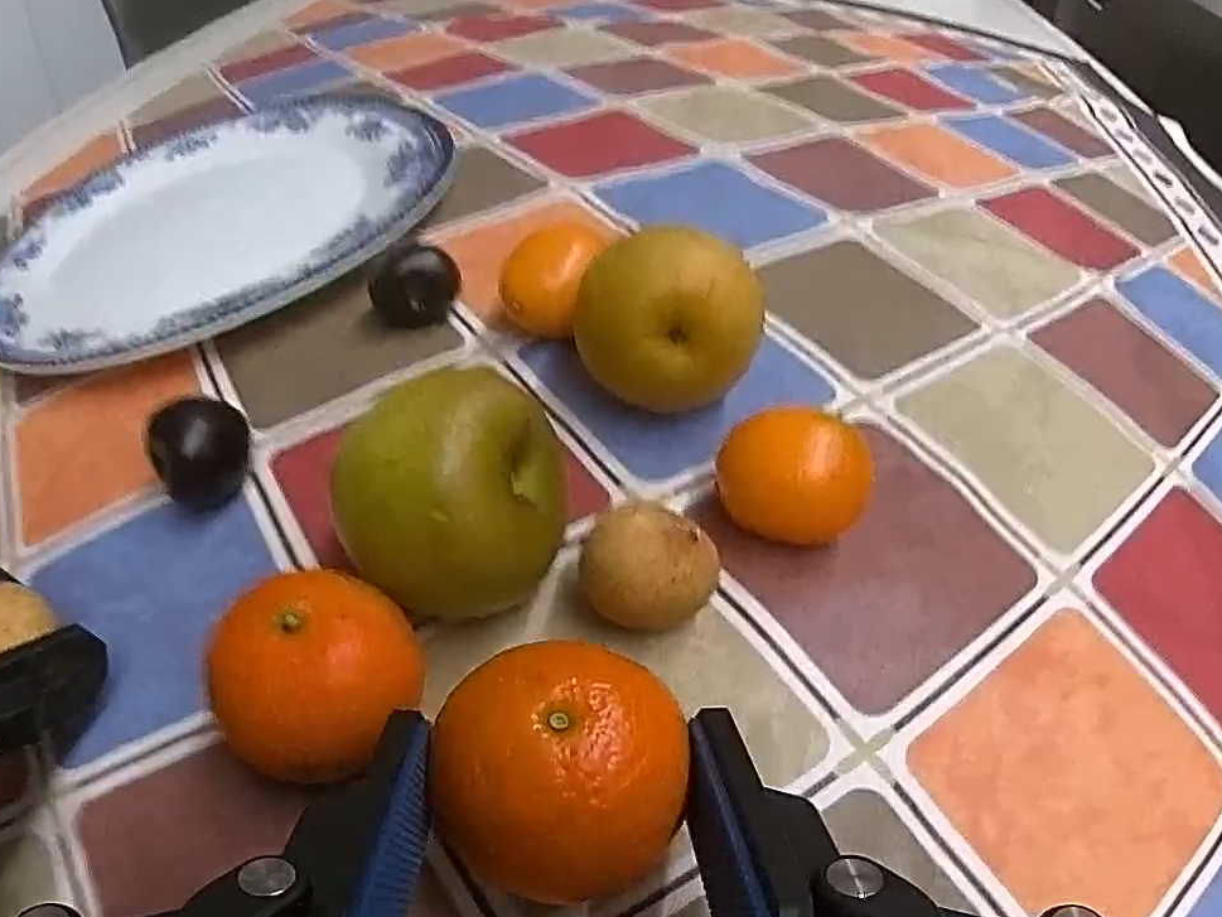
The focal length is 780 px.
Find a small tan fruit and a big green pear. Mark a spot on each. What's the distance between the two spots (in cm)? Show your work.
Small tan fruit: pixel (648, 573), depth ~ 14.7 cm
Big green pear: pixel (445, 482), depth ~ 13.6 cm
Difference in the image plane ~ 4.1 cm
Depth difference = 14.7 - 13.6 = 1.1 cm
Distance = sqrt(difference in the image plane**2 + depth difference**2) = sqrt(4.1**2 + 1.1**2) = 4.2 cm
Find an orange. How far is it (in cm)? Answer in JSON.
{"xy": [558, 761], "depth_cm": 10.1}
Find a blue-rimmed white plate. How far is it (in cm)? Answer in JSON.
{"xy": [215, 226], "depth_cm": 28.4}
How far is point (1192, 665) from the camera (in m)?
0.146
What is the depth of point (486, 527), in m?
0.138
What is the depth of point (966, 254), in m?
0.259
